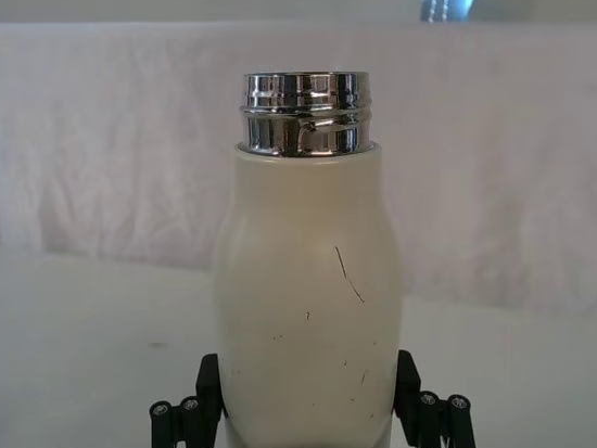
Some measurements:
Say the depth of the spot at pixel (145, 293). Around 0.494m
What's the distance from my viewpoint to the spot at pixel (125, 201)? Around 0.629m
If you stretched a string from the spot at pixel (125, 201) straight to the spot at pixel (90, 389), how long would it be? Around 0.347m
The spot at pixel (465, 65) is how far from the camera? Around 0.492m
